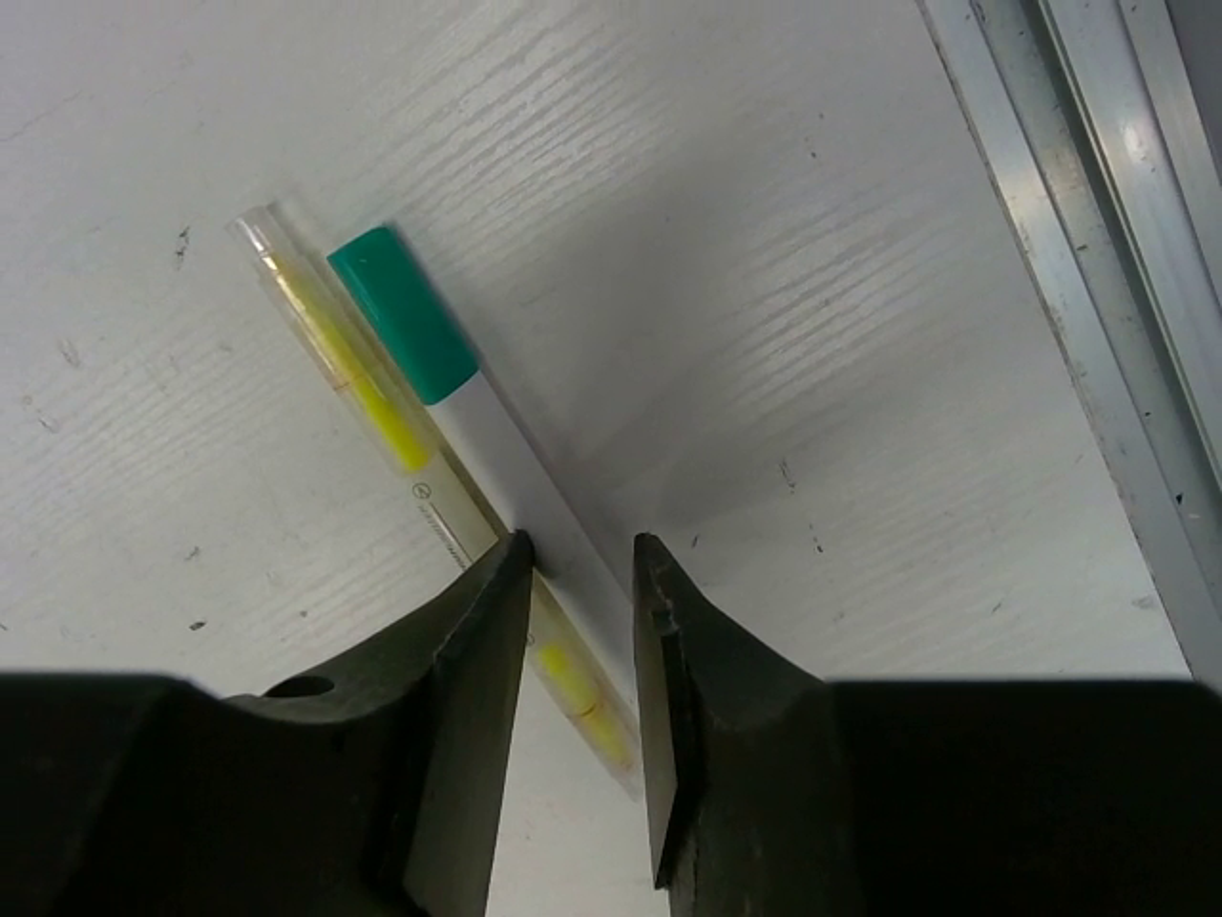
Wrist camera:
Along its longest axis, how long is the green cap at 375,266 in centimeters? Round it.
=> Around 3 centimetres long.
